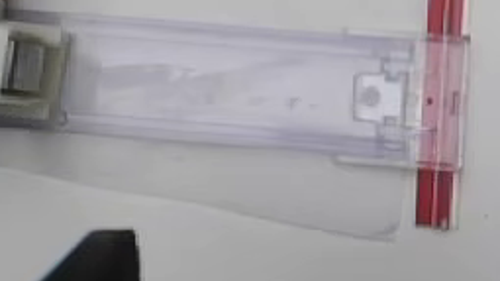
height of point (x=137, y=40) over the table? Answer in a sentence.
It's 0.000 metres up.

